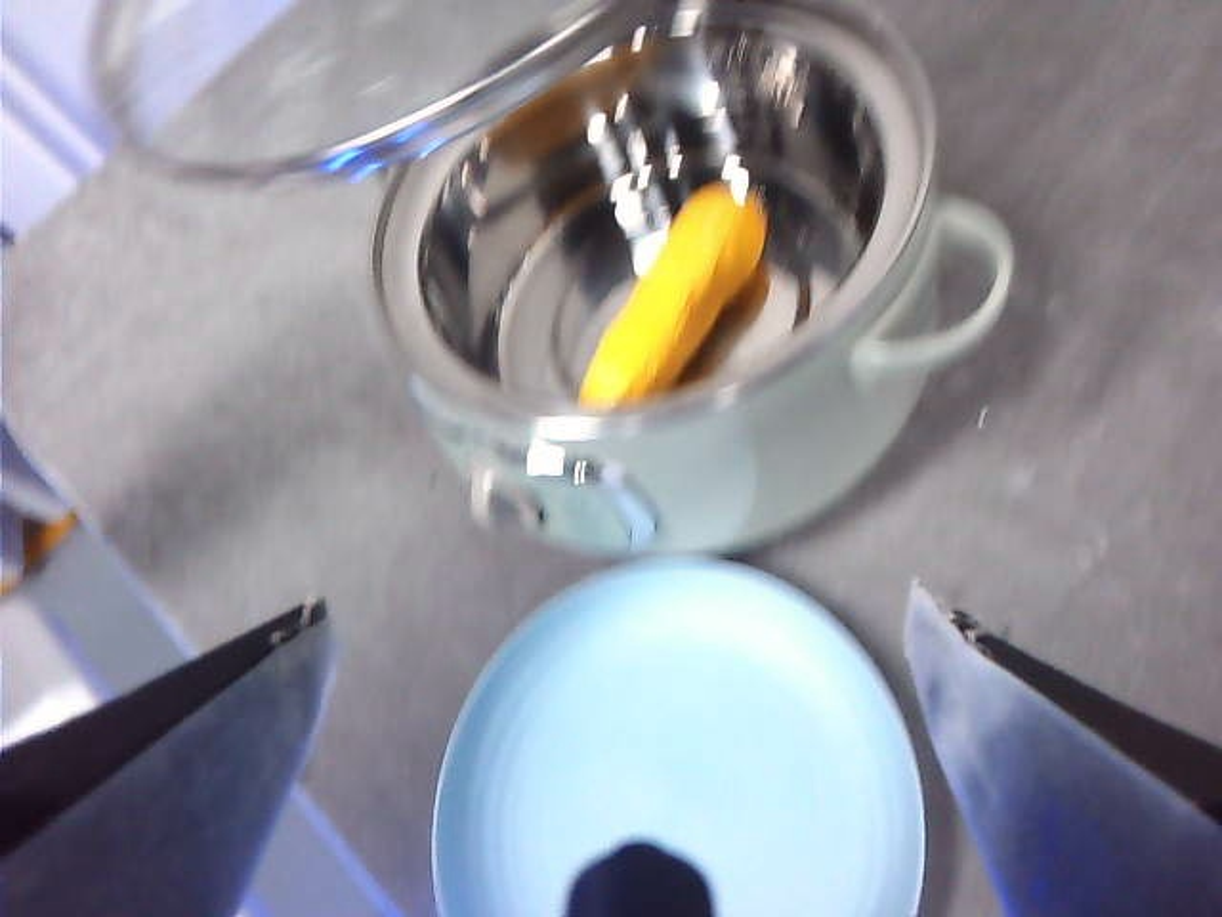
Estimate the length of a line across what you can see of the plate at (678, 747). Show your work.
Physical span ≈ 19.7 cm
Edge pixels: (449, 738), (909, 738)
Span in pixels = 909 - 449 = 460 px
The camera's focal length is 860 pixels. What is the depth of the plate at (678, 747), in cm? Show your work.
Depth = focal length * physical span / span in pixels = 860 * 19.7 / 460 = 36.8 cm
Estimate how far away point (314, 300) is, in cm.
57.7
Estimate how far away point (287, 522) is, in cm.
49.6
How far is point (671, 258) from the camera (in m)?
0.393
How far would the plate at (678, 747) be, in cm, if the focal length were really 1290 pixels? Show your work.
Depth = focal length * physical span / span in pixels = 1290 * 19.7 / 460 = 55.2 cm
